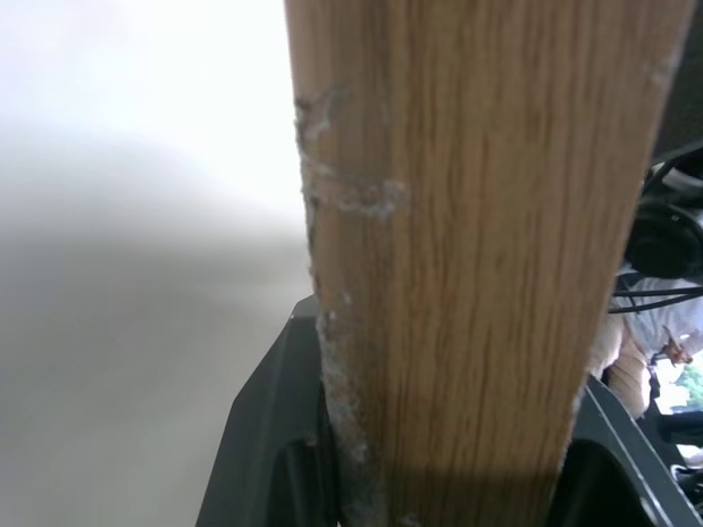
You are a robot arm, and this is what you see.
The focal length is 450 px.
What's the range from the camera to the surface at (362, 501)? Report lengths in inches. 2.4 inches
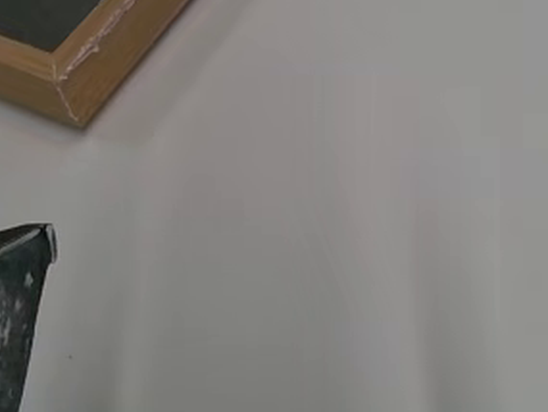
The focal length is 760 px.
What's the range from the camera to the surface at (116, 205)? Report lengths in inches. 8.1 inches
